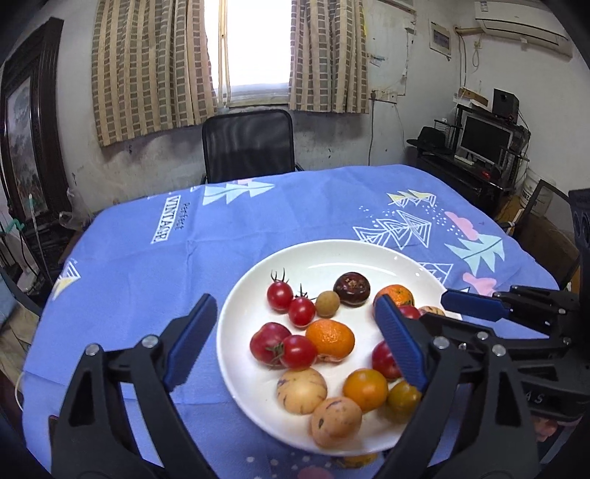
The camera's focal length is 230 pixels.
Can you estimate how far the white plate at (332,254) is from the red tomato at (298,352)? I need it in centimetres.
16.2 cm.
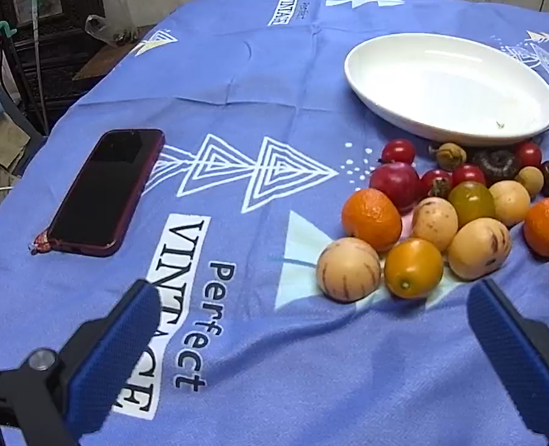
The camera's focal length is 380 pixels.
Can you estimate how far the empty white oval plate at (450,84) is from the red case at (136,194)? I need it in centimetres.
37.9 cm.
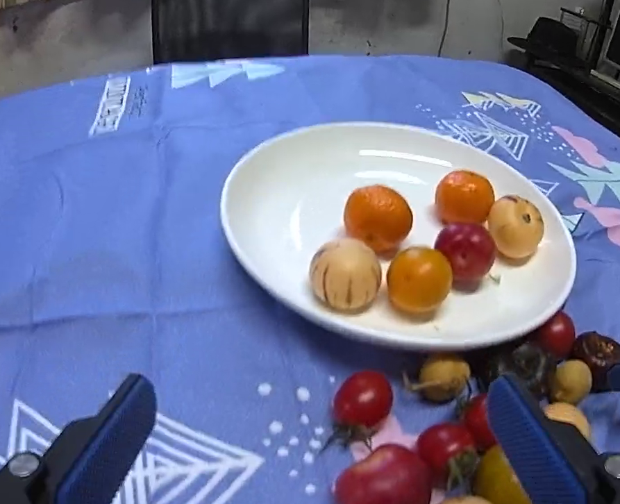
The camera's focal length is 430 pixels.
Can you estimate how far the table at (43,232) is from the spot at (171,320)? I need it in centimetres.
14.2 cm.
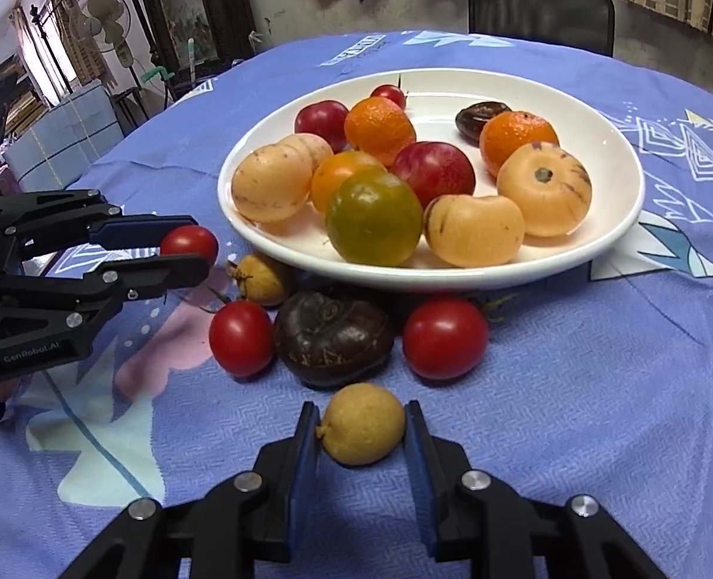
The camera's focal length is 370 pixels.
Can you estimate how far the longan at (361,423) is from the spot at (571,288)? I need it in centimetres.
11.3 cm.
